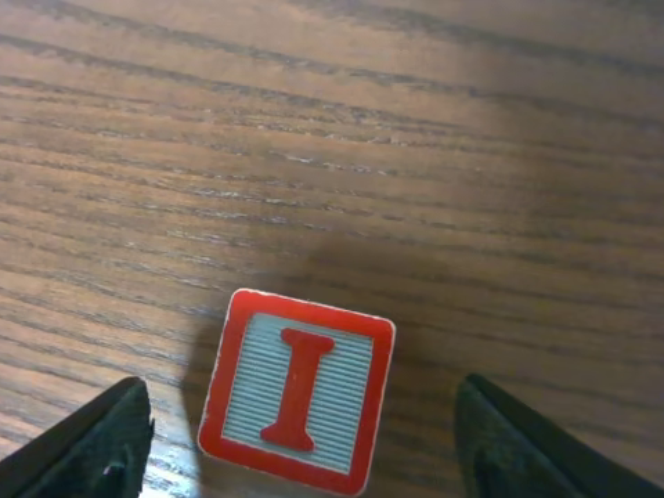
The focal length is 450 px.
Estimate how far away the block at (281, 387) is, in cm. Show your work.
Real size ~ 2.9 cm
Opposite edges: (214, 372), (380, 410)
Size in the image = sqrt((380 - 214)**2 + (410 - 372)**2) = 170 px
Depth = focal length * real size / size in the image = 450 * 2.9 / 170 = 7.7 cm
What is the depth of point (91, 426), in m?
0.074
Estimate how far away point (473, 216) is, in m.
0.108
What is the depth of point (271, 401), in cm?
7.7
